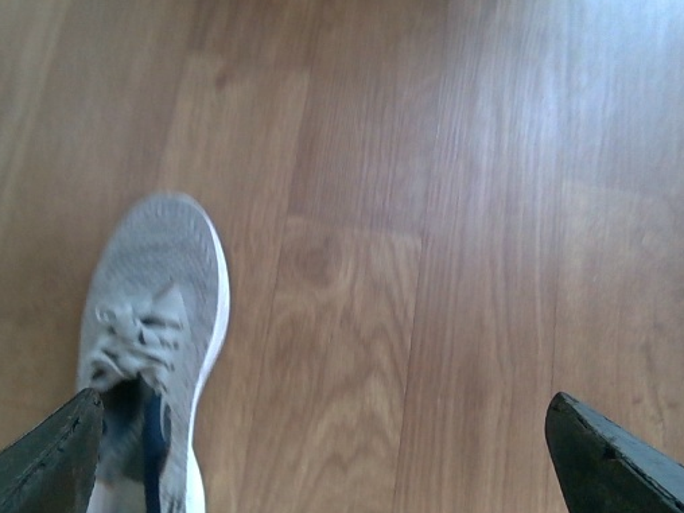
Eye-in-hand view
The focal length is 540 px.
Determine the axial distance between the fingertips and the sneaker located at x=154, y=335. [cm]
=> 16.8 centimetres.
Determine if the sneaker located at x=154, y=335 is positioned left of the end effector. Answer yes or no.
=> Yes.
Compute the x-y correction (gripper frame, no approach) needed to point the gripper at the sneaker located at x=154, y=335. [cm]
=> Left: 7.8 centimetres, down: 10.3 centimetres.
